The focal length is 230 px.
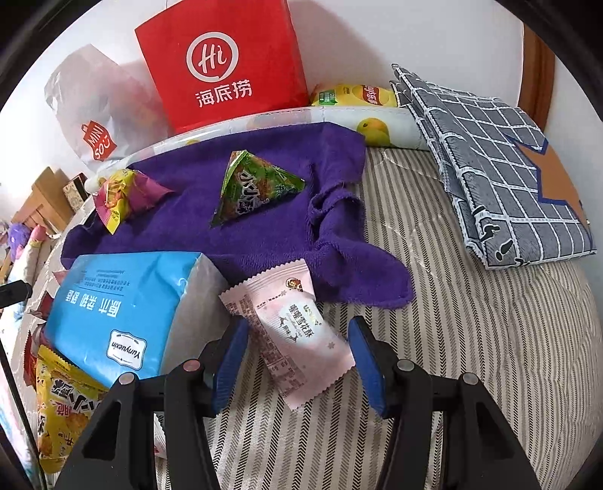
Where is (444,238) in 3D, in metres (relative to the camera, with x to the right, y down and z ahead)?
(0.124, -0.020, 0.167)

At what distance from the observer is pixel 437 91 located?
228 mm

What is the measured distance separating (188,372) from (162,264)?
66 mm

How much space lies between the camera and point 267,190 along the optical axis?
194 millimetres

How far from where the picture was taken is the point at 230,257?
0.437ft

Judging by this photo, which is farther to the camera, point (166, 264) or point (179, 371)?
point (166, 264)

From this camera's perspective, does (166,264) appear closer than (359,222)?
Yes

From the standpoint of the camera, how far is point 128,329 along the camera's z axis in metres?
0.087

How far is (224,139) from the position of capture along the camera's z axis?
266mm

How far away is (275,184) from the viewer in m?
0.196

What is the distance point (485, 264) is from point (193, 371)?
187mm

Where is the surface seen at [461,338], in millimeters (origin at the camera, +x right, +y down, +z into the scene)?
(106, 50, 117)

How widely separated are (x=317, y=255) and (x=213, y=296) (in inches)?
2.51

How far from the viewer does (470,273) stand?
14.4 cm

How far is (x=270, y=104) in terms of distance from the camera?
0.273m

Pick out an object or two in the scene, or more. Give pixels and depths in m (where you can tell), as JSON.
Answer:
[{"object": "grey checked cloth", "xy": [501, 176]}, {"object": "yellow chips bag", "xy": [354, 94], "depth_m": 0.289}, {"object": "green triangular snack", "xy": [252, 188], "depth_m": 0.186}, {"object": "purple towel", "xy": [263, 234], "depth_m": 0.187}, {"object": "pale pink snack packet", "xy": [297, 332], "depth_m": 0.118}, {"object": "yellow snack pack", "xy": [63, 411]}]

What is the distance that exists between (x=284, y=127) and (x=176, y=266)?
0.739 ft
